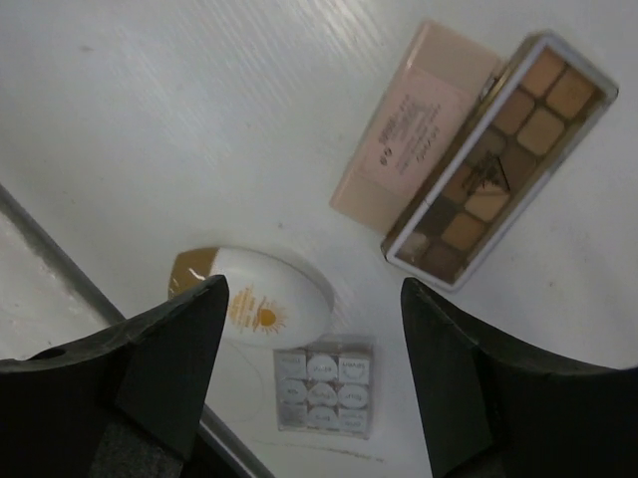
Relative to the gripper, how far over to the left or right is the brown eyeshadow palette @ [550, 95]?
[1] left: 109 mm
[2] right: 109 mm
[2]
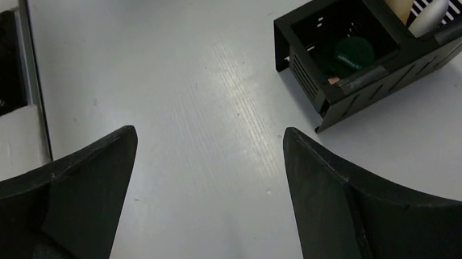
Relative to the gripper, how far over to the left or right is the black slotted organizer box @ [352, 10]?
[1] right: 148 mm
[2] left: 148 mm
[1]
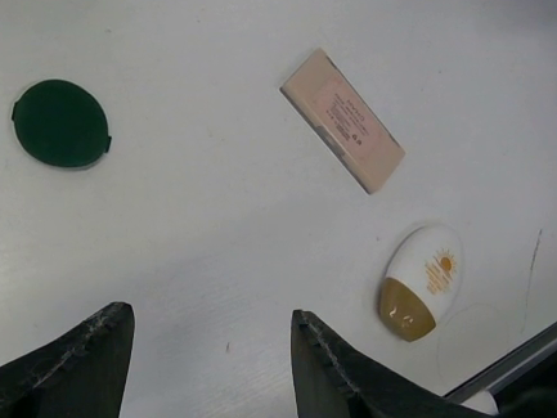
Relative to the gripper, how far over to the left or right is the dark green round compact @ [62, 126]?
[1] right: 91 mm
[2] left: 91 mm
[2]
